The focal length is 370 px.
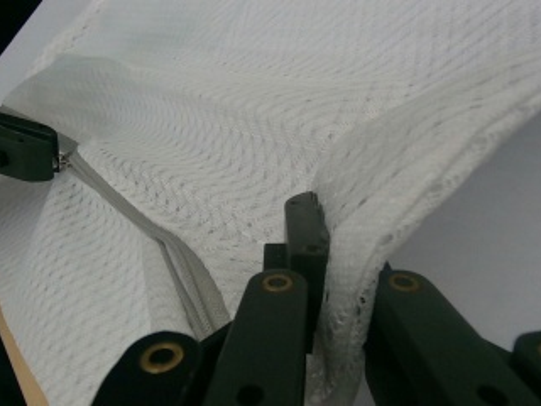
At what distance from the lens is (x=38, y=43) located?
14.98 inches

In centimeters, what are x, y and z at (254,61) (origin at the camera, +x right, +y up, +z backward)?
(-0.9, 7.9, -20.5)

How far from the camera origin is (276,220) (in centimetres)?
13.9

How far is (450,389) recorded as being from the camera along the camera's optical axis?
4.5 cm

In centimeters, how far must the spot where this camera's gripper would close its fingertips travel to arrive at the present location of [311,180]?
2.8

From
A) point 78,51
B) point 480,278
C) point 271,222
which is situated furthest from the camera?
point 78,51

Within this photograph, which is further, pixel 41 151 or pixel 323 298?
pixel 41 151

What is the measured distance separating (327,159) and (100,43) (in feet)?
0.879

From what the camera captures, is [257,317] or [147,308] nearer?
[257,317]

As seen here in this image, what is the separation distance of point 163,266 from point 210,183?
0.043 metres

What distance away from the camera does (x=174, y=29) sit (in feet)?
0.858

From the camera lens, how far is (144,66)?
25.2 cm

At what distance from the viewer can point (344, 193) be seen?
0.309 feet

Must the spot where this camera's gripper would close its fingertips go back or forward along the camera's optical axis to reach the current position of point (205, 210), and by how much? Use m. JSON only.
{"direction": "forward", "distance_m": 0.053}

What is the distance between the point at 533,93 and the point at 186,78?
178 mm

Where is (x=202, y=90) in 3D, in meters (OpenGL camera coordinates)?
(-0.037, 0.061, -0.202)

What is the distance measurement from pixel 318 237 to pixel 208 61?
0.589 ft

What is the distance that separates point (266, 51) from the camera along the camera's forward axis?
0.207 metres

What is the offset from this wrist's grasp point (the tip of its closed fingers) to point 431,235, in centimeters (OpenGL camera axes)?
(4.0, -0.5, -0.7)

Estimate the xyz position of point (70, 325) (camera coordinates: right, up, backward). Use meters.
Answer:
(-0.093, -0.057, -0.175)

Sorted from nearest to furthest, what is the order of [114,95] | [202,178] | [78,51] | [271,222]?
1. [271,222]
2. [202,178]
3. [114,95]
4. [78,51]

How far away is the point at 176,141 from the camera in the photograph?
0.199 metres

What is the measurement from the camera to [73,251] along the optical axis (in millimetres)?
197

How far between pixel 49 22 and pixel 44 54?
2.08 inches

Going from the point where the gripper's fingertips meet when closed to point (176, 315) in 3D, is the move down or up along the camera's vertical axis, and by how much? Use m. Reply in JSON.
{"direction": "down", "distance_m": 0.038}

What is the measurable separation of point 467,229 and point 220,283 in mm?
86
